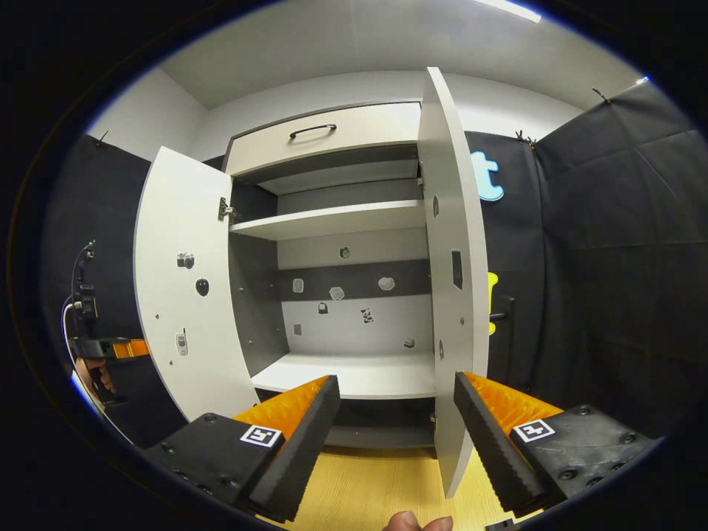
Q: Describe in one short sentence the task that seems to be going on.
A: Someone seems to be using grippers to open or close the doors of a cabinet.
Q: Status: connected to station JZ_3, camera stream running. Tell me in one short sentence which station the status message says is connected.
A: The connected station is JZ_3.
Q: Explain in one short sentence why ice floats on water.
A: Ice floats because it is less dense than liquid water.
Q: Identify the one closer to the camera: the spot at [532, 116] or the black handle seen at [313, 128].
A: The black handle seen at [313, 128]
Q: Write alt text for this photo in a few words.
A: Wrist-camera view of an open white and grey cabinet
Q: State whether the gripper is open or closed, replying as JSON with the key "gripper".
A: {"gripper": "open"}
